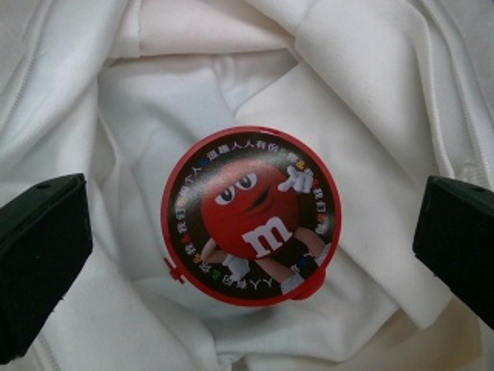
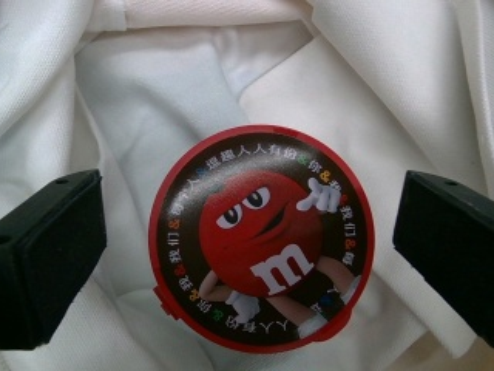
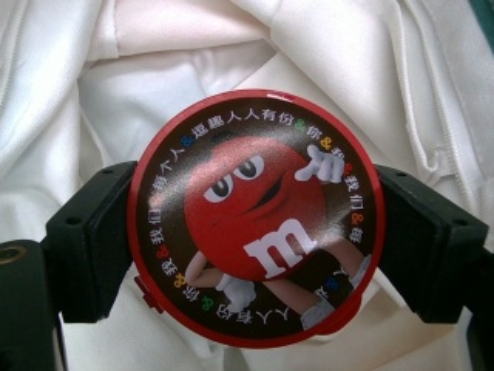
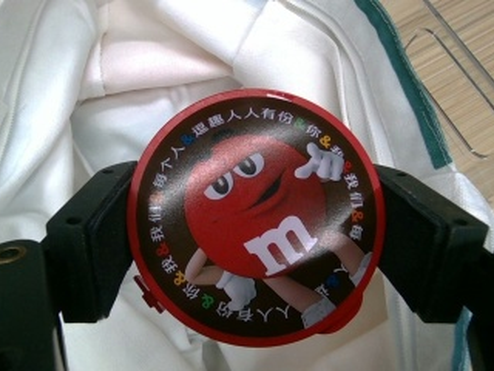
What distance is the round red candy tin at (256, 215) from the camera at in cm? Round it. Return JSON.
{"value_cm": 8}
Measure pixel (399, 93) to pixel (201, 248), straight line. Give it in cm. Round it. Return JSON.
{"value_cm": 14}
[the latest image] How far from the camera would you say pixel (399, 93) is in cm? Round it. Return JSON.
{"value_cm": 17}
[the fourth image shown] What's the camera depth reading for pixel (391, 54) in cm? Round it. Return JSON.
{"value_cm": 18}
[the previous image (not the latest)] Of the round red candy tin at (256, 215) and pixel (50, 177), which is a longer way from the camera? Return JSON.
{"value": "pixel (50, 177)"}
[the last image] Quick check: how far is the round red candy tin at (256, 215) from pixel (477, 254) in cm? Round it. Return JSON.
{"value_cm": 5}
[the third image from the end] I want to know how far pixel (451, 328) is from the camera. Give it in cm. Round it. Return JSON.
{"value_cm": 14}
